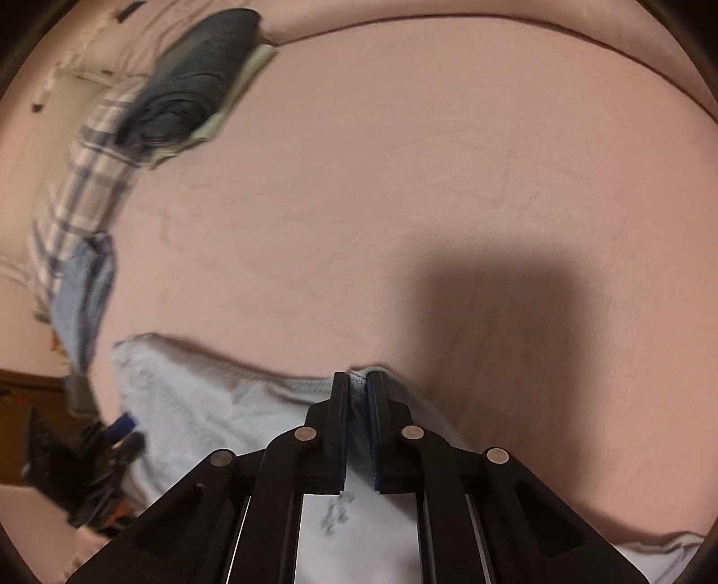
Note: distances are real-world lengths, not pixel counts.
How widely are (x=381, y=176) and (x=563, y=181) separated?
0.357ft

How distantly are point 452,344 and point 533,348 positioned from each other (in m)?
0.037

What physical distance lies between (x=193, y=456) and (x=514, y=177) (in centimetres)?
28.3

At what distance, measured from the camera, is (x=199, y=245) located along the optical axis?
217 mm

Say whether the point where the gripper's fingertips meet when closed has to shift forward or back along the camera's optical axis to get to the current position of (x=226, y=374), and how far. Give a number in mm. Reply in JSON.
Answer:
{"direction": "forward", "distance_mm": 31}

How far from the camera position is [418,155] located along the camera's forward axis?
0.147m

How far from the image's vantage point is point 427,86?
0.158 meters

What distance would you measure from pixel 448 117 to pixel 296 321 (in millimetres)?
165

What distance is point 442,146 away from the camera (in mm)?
142

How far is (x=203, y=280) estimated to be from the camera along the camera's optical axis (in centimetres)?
20.2

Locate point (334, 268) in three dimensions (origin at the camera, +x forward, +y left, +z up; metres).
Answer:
(0.152, 0.012, 0.021)

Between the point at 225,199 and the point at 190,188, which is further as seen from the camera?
the point at 190,188

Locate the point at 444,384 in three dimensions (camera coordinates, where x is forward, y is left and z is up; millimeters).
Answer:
(115, -38, -34)

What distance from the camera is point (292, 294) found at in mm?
160

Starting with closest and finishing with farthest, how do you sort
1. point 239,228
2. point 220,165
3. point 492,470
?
point 492,470, point 239,228, point 220,165

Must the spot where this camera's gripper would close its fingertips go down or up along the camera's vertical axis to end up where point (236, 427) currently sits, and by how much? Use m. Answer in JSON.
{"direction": "down", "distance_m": 0.038}

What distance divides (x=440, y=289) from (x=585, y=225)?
87 millimetres

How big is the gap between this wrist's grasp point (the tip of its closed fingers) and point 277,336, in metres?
0.059

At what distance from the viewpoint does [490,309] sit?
113 mm

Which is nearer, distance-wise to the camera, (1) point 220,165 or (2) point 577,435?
(2) point 577,435

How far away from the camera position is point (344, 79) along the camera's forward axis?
198 millimetres

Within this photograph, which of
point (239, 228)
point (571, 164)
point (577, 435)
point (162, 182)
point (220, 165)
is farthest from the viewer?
point (162, 182)

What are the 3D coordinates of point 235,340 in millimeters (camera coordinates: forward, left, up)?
(172, 82, -22)

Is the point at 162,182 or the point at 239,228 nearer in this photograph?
the point at 239,228

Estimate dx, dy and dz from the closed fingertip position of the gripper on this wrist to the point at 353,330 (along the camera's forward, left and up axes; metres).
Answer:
(0.009, 0.003, 0.025)

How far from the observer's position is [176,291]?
0.220m

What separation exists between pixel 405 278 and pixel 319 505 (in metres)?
0.127
